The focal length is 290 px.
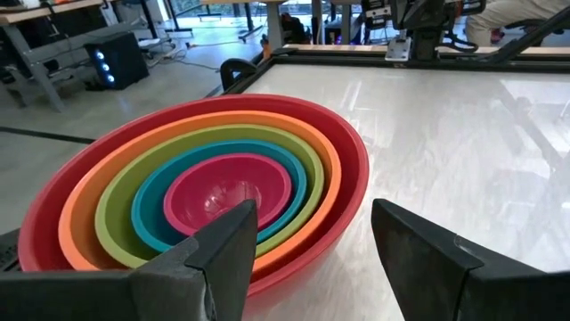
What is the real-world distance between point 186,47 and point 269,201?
4.457m

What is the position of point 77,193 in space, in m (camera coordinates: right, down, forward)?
(-0.169, 0.025, 0.229)

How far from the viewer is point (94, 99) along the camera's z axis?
2.968 meters

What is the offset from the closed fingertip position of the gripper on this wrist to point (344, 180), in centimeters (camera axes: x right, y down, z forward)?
(3.4, -0.5, 11.4)

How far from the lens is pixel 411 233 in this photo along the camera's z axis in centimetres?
7.8

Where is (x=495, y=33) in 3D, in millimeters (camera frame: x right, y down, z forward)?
(1093, -677, 1499)

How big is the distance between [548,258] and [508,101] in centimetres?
32.4

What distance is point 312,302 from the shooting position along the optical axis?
0.769ft

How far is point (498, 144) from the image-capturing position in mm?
379

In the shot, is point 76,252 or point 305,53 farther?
point 305,53

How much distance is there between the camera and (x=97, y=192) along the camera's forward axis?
0.797ft

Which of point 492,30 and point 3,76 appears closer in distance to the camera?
point 492,30

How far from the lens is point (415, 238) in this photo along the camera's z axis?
0.076 meters

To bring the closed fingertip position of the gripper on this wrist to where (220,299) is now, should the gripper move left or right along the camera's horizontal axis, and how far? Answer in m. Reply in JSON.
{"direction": "left", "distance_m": 0.026}

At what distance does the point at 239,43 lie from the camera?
4106 mm

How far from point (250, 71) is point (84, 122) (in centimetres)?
249.4

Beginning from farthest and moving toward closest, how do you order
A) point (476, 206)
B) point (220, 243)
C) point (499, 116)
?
point (499, 116)
point (476, 206)
point (220, 243)

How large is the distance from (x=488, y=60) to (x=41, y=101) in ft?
13.141

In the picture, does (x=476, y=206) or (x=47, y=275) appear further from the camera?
(x=476, y=206)

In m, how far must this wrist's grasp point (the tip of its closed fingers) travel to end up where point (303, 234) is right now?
0.070

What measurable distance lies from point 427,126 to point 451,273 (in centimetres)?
42.2

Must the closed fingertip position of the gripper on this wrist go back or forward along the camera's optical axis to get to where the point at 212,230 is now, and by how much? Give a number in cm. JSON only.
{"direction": "back", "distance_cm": 3.1}

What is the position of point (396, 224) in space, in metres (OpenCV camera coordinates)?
(0.032, 0.018, 0.086)

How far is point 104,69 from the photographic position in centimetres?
296.7

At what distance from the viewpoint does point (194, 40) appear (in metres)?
4.381

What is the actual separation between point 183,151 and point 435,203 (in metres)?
0.276

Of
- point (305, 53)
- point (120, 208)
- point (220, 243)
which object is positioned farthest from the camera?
point (305, 53)
